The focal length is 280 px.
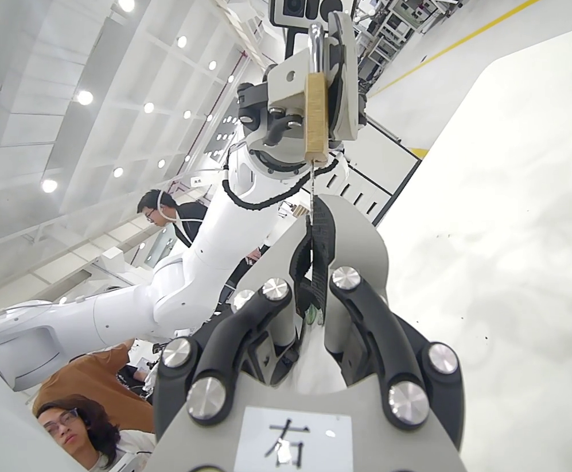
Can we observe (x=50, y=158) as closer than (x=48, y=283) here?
Yes

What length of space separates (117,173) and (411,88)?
5.316 metres

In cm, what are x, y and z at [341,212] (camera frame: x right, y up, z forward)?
(2.3, 0.9, 10.7)

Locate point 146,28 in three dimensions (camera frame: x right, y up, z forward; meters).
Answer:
(-2.071, 3.067, 3.765)

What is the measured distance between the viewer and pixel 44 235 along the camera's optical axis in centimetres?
427.1

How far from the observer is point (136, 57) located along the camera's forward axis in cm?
395.9

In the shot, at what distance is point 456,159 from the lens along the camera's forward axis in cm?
45.6

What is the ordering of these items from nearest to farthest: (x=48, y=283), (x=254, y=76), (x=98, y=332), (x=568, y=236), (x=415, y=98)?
(x=568, y=236) → (x=98, y=332) → (x=415, y=98) → (x=48, y=283) → (x=254, y=76)

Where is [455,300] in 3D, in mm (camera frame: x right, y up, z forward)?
(203, -77, 322)

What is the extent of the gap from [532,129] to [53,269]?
5.993 metres

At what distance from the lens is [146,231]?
629.6cm

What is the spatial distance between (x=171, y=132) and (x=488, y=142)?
6.634 metres

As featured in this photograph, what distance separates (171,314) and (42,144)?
4.450 metres

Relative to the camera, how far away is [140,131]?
5.089 metres

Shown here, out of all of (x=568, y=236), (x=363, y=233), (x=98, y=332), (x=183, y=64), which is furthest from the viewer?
(x=183, y=64)

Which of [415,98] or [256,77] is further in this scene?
[256,77]

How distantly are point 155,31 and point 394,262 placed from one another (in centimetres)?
520.2

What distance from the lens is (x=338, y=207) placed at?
0.110 m

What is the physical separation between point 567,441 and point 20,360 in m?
0.666

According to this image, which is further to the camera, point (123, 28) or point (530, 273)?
point (123, 28)

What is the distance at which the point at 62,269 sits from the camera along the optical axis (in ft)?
15.217

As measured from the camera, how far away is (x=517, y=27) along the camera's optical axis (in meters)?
1.854

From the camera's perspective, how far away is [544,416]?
0.614ft
